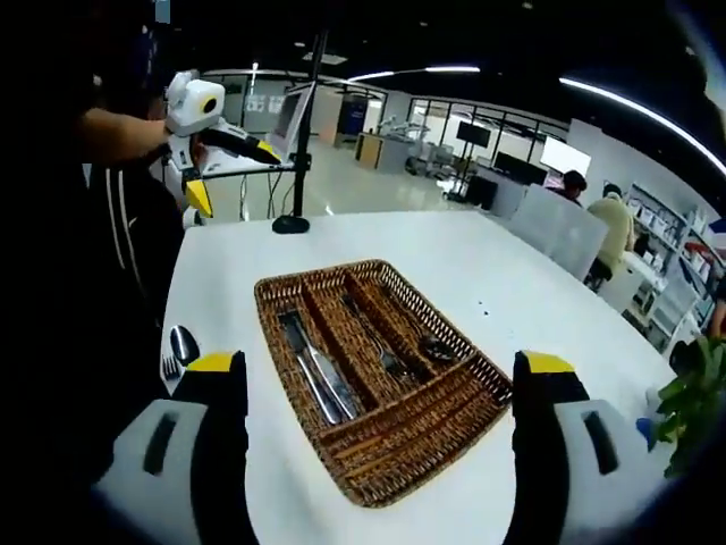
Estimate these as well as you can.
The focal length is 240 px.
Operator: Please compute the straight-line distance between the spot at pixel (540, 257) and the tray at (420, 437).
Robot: 85 cm.
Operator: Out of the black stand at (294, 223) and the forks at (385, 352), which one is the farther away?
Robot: The black stand.
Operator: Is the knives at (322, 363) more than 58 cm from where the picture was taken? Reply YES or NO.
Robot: NO.
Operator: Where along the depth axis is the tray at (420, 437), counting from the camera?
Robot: 22 cm.
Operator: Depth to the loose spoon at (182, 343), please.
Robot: 24 cm.
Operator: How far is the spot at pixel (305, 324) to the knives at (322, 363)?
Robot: 8 cm.
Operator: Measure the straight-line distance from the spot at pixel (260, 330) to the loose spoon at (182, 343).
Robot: 13 cm.
